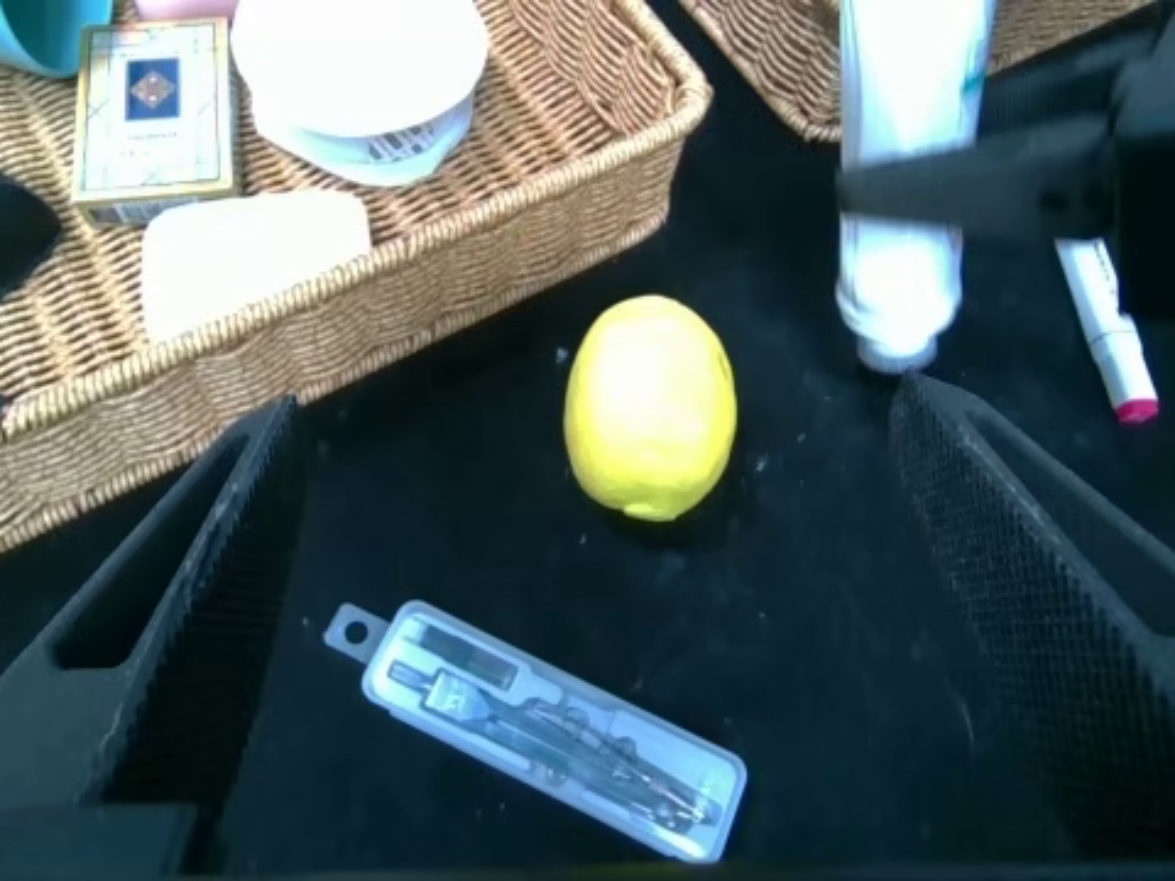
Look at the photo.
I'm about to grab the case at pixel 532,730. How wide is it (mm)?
Around 36 millimetres, I'd say.
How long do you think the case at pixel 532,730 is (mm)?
About 126 millimetres, I think.
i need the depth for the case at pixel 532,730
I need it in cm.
Looks like 25.5 centimetres.
